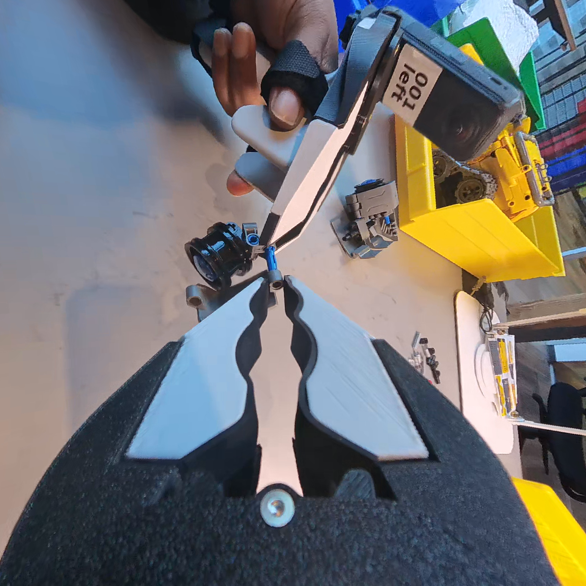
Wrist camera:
Could you estimate how far the spot at pixel <278, 115> is from the camera? [inches]
6.3 inches
So how far away from us is the spot at pixel <148, 5> in this picture? [inches]
8.7 inches
How far is the spot at pixel <259, 393> from where the picture was taken? [inches]
8.6 inches
Quick one: depth of the spot at pixel <282, 334>? [inches]
9.6 inches
Give me the range from the camera to the spot at pixel <526, 382>. [inches]
101.6 inches
